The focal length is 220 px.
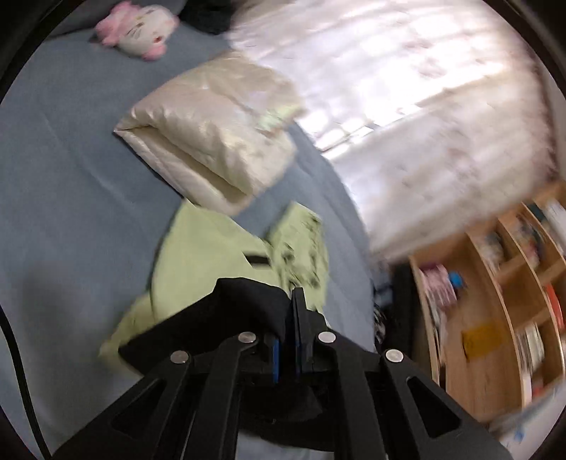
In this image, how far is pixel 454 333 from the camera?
838mm

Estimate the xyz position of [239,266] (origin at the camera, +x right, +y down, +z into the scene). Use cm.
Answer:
(-6.8, 4.2, 34.6)

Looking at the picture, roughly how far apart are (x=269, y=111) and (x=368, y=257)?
3.298ft

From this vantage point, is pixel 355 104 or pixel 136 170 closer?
pixel 136 170

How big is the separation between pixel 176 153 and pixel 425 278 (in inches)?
56.93

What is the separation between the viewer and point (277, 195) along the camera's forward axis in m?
0.54

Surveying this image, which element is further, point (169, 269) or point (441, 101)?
point (441, 101)

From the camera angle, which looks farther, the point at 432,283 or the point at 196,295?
the point at 432,283

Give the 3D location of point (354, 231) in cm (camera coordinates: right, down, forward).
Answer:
(36.6, -4.6, 105.6)

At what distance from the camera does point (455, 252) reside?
1123mm

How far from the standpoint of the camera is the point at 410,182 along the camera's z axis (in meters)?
1.10

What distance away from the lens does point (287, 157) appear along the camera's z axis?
40.7 cm

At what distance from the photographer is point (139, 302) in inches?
7.84

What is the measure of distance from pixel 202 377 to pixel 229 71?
42.4 centimetres

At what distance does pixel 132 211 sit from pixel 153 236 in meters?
0.04

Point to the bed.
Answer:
(71, 197)

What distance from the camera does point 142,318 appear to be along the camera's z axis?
0.641 ft

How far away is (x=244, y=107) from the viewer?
0.28 meters

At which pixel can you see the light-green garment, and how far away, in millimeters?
(209,255), 297 millimeters
